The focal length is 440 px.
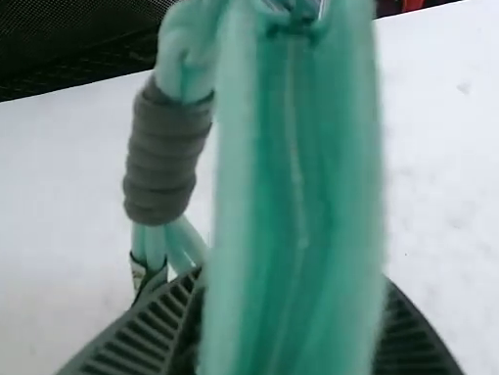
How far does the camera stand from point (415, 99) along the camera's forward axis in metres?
0.412

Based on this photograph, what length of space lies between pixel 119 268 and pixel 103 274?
0.010 meters

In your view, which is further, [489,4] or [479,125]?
[489,4]

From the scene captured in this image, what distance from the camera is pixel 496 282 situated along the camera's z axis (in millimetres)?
269

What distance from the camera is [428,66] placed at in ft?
1.486

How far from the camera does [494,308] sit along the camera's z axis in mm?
257

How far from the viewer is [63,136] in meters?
0.392

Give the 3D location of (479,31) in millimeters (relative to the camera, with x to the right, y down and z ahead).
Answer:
(258, -174, 501)

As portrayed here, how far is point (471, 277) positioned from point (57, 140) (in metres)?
0.340

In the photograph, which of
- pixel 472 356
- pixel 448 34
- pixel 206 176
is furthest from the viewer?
pixel 448 34

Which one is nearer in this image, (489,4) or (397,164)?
(397,164)

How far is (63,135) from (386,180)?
278mm

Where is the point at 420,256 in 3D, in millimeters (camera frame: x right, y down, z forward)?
(109, 44, 286)

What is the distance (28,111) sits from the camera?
1.396 ft

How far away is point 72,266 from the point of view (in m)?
0.287

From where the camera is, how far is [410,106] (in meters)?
0.404

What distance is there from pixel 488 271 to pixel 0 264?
1.023ft

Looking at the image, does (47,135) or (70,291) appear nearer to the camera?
(70,291)

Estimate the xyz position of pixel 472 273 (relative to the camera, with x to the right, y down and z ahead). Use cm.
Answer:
(13.6, 5.2, 27.4)

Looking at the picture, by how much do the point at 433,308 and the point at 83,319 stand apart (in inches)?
8.00

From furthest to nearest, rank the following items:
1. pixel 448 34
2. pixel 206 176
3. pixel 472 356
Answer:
pixel 448 34 → pixel 206 176 → pixel 472 356

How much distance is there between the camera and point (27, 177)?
355mm

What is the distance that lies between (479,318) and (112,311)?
0.211 meters
